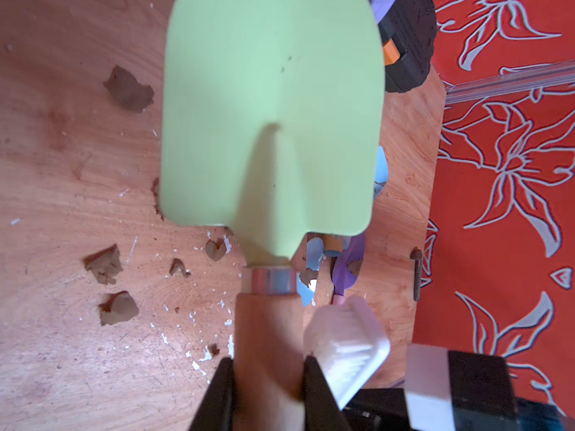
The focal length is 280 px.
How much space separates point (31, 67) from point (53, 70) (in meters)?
0.01

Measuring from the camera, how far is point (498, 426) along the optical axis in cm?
14.7

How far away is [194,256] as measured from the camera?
0.26 meters

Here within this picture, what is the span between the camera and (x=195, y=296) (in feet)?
0.85

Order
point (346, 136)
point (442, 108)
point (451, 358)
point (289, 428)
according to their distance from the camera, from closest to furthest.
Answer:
point (289, 428), point (346, 136), point (451, 358), point (442, 108)

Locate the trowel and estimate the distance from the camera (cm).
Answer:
(270, 106), 8.6 cm

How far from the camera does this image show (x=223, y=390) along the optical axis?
0.08 metres

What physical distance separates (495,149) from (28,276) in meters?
0.95

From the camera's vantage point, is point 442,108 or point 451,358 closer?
point 451,358

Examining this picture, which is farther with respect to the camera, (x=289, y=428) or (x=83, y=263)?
(x=83, y=263)

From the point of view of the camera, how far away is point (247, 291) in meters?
0.08

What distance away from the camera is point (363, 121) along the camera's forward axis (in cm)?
9.4

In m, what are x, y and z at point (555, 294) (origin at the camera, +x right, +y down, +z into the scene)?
(0.579, 0.162, 0.652)

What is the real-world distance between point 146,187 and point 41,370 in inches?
5.51

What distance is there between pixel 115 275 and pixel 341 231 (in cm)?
18.9

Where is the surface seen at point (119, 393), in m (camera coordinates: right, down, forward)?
(-0.138, 0.136, 0.214)

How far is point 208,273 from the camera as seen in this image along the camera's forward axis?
26.9cm

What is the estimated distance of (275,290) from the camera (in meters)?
0.08
